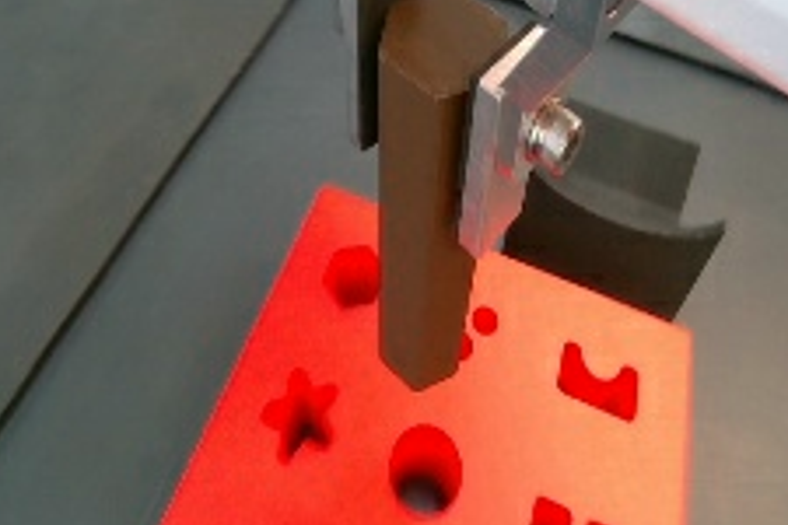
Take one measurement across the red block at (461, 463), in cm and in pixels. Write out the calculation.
True span ≈ 24.5 cm
Edges: (196, 453), (689, 472)
Span in the image = √((689 − 196)² + (472 − 453)²) = 493 px
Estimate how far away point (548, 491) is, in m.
0.266
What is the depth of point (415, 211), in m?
0.146
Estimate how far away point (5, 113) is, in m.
0.334
